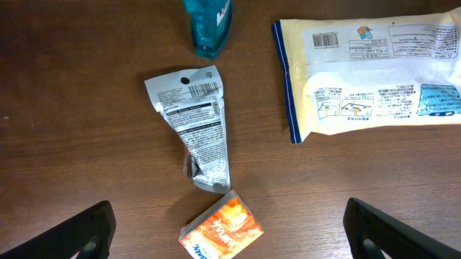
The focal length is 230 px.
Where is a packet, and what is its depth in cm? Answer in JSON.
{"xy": [372, 68], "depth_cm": 24.0}
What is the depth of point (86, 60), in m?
0.254
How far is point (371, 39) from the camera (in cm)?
24.3
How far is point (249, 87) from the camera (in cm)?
26.8
